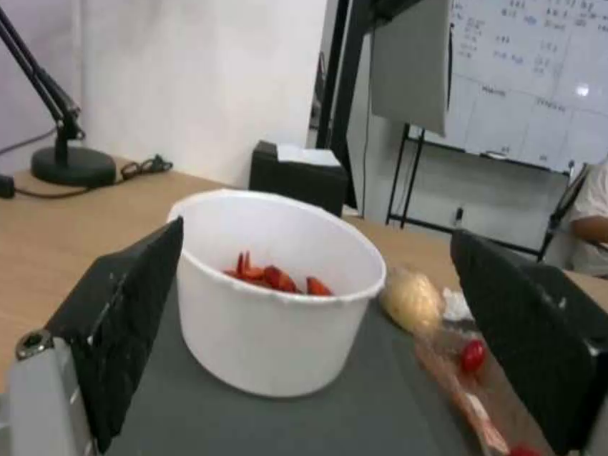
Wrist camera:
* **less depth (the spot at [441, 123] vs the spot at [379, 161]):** the spot at [441, 123]
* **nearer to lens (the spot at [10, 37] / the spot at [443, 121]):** the spot at [10, 37]
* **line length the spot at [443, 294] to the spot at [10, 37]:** 0.80 m
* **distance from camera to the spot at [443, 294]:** 0.53 m
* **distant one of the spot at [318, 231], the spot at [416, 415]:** the spot at [318, 231]
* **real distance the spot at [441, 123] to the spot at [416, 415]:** 1.62 m
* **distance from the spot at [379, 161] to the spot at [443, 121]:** 1.29 m
